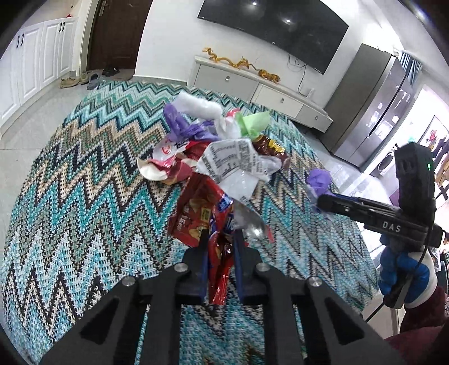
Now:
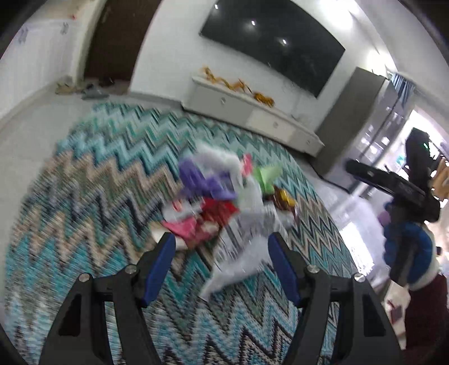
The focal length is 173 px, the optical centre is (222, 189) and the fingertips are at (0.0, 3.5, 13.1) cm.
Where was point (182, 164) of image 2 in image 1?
[167, 111]
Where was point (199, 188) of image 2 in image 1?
[184, 133]
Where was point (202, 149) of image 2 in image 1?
[184, 97]
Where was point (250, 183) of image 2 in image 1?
[228, 123]
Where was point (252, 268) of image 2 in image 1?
[230, 197]
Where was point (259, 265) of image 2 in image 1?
[241, 199]
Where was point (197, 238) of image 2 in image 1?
[178, 172]
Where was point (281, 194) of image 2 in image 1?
[269, 142]
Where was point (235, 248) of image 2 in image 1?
[212, 177]
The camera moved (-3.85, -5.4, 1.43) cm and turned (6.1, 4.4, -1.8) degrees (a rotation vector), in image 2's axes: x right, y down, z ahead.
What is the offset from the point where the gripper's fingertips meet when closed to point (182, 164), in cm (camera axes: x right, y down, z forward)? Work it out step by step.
Same point in image 1: (167, 111)
Lens distortion: too large to triangulate
Depth ≈ 17.5 cm
Right of the camera = (x − centre x) × depth ÷ focal length = (182 − 222) × 17.5 ÷ 173 = -4.0 cm
Down from the camera = (y − centre y) × depth ÷ focal length = (164 − 189) × 17.5 ÷ 173 = -2.5 cm
Offset = (right, down, depth) − fingertips = (-4.0, -2.5, 17.5) − (0.0, 3.5, 13.1) = (-4.0, -6.0, 4.4) cm
If I closed now, would that point be between the fingertips? no
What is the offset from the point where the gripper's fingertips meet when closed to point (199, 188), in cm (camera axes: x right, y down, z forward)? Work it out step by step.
Same point in image 1: (184, 133)
Lens distortion: too large to triangulate
Depth ≈ 19.7 cm
Right of the camera = (x − centre x) × depth ÷ focal length = (199 − 222) × 19.7 ÷ 173 = -2.6 cm
Down from the camera = (y − centre y) × depth ÷ focal length = (188 − 189) × 19.7 ÷ 173 = -0.1 cm
Offset = (right, down, depth) − fingertips = (-2.6, -0.1, 19.7) − (0.0, 3.5, 13.1) = (-2.6, -3.6, 6.6) cm
If I closed now, would that point be between the fingertips? no
